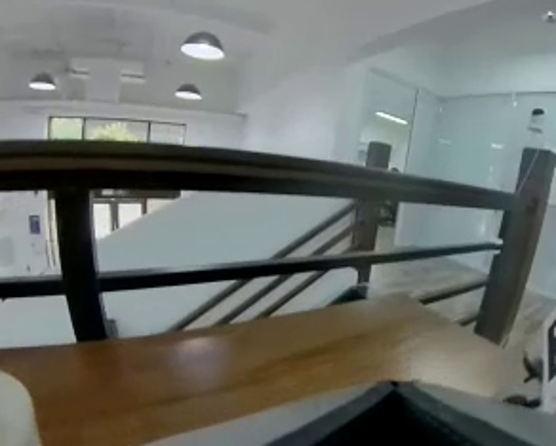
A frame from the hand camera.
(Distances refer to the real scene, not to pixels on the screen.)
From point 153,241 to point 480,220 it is 330 centimeters.
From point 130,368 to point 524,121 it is 384 centimeters.
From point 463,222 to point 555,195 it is 117 centimeters.
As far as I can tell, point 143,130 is 571 centimeters from the camera.
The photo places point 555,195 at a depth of 208 centimeters.
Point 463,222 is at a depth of 304 centimeters.
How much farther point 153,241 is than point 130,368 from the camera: 146 centimeters.
